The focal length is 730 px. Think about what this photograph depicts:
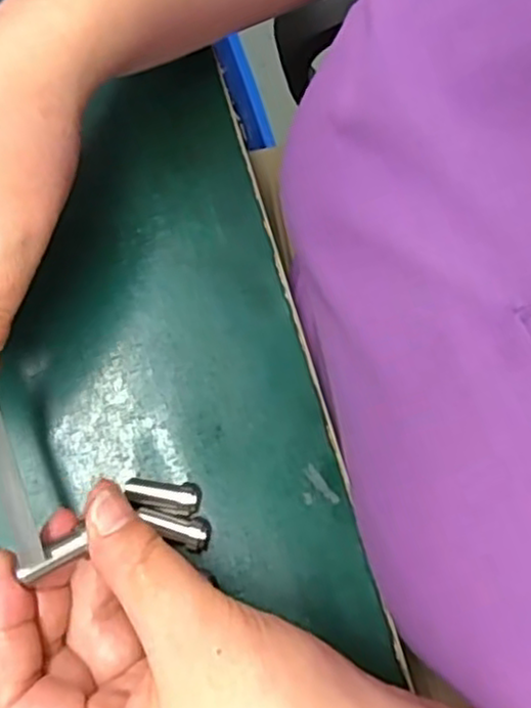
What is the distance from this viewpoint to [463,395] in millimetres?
224

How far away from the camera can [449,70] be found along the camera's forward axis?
0.212 metres

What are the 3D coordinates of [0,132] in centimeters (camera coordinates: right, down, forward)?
(-7.9, -6.7, 20.6)

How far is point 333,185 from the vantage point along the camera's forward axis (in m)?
0.252

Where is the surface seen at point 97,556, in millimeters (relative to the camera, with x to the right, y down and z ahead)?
(-50, 58, 225)

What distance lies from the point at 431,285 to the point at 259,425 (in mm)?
95

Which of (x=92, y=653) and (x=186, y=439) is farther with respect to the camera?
(x=186, y=439)

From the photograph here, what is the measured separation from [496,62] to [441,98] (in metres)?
0.019

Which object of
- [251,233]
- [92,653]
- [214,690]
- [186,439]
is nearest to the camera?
[214,690]

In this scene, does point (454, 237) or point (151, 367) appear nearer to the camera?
point (454, 237)

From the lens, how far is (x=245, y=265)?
0.305 m

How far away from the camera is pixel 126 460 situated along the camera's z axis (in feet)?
0.921

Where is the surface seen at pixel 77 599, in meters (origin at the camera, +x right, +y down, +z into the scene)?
(-0.060, 0.076, 0.241)

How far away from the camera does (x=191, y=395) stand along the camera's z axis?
0.287m

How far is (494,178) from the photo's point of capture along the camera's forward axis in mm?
208

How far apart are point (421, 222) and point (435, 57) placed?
51 mm

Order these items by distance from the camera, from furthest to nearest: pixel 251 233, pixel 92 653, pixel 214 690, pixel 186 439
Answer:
pixel 251 233 > pixel 186 439 > pixel 92 653 > pixel 214 690

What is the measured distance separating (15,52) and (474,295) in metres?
0.160

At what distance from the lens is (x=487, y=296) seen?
0.213 metres

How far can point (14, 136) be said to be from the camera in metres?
0.208

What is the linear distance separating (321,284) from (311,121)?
6.2 cm

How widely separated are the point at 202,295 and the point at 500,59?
0.485ft
